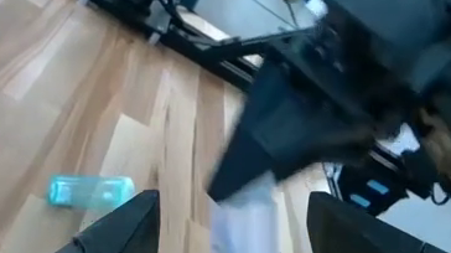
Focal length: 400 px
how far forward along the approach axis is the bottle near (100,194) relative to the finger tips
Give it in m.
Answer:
Around 0.187 m to go.
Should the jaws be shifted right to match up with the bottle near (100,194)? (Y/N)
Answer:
N.
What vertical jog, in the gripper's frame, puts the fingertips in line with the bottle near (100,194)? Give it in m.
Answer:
Move the gripper 0.092 m down.
